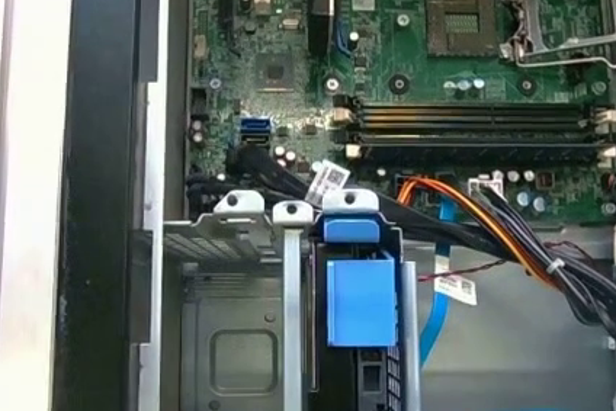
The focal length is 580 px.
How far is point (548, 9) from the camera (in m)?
0.34
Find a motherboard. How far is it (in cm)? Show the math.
Location: (378, 12)
Edges: (191, 50), (602, 50)
Apparent size = 602 - 191 = 411 px
Actual size ≈ 23.5 cm
Depth = focal length * actual size / apparent size = 580 * 23.5 / 411 = 33.2 cm
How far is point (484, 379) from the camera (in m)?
0.33
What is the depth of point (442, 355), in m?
0.33
